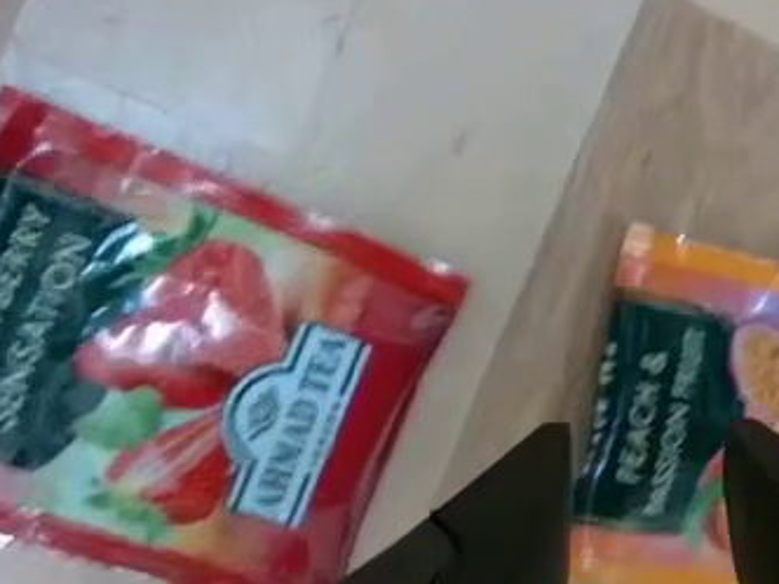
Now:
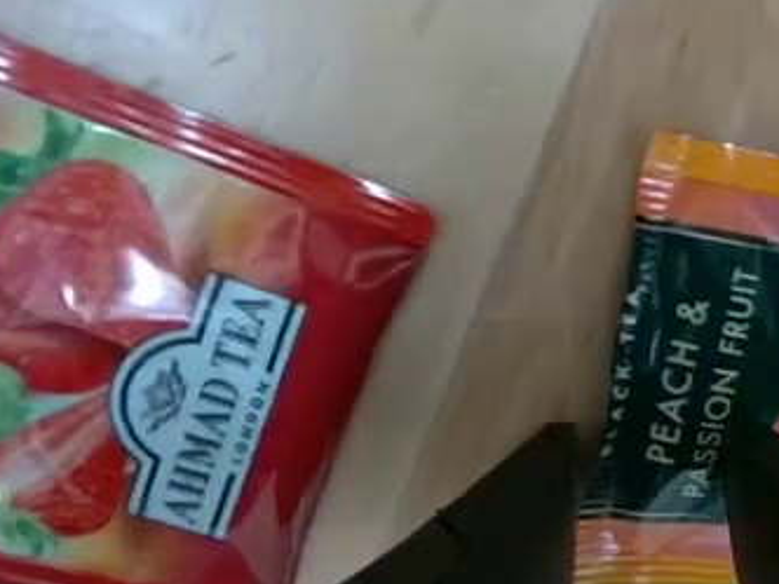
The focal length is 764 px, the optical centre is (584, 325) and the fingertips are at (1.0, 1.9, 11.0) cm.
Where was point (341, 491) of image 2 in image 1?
[387, 493]
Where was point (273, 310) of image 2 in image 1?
[347, 349]
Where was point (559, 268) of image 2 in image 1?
[555, 326]
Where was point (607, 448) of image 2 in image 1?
[587, 466]
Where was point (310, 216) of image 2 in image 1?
[378, 282]
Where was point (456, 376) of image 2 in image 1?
[477, 404]
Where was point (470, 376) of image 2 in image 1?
[487, 405]
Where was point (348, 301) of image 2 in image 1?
[402, 343]
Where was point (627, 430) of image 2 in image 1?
[602, 453]
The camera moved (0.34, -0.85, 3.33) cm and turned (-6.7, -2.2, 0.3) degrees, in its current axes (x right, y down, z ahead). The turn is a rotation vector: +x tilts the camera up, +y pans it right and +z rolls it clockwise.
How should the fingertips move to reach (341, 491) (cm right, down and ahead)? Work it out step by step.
Same point in image 1: (387, 493)
Lens distortion: small
Corrected for the turn = (387, 493) rotated by (6.7, 2.2, -0.3) degrees = (422, 401)
Disparity in y = 401 - 491 = -90 px
Pixels from centre = 401 - 325 = 76 px
Depth = (focal length × move down - pixels from centre × move ahead) / disparity = (764 × (-0.85) - 76 × 3.33) / (-90) = (-649.4 - 253.08) / (-90) = -902.48 / (-90) = 10.0 cm
Right of the camera = (x - centre x) × depth / focal length = (341 - 584) × 10.0 / 764 = -3.2 cm
Down from the camera = (y - centre y) × depth / focal length = (491 - 325) × 10.0 / 764 = 2.2 cm
Offset = (right, down, depth) - fingertips = (-3.2, 2.2, 10.0) - (1.0, 1.9, 11.0) = (-4.2, 0.3, -1.0) cm
Would the fingertips close on that exact spot? maybe
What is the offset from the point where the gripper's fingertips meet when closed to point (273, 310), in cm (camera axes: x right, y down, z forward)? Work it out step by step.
Same point in image 1: (347, 349)
Lens distortion: small
Corrected for the turn = (347, 349) rotated by (6.7, 2.2, -0.3) degrees = (378, 261)
Disparity in x = 378 - 273 = 105 px
Pixels from centre = 378 - 584 = -206 px
Depth = (focal length × move right - pixels from centre × move ahead) / disparity = (764 × 0.34 - (-206) × 3.33) / 105 = (259.76 - (-685.98)) / 105 = 945.74 / 105 = 9.0 cm
Right of the camera = (x - centre x) × depth / focal length = (273 - 584) × 9.0 / 764 = -3.7 cm
Down from the camera = (y - centre y) × depth / focal length = (310 - 325) × 9.0 / 764 = -0.2 cm
Offset = (right, down, depth) - fingertips = (-3.7, -0.2, 9.0) - (1.0, 1.9, 11.0) = (-4.7, -2.1, -2.0) cm
Would the fingertips close on that exact spot? no
